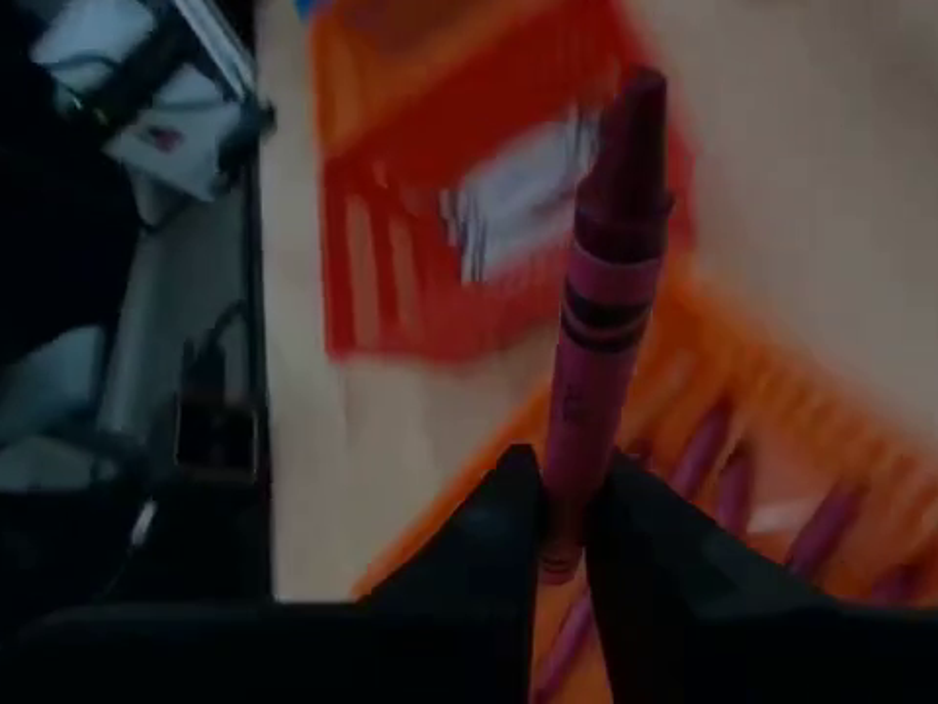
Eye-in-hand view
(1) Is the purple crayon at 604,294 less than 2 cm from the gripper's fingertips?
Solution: no
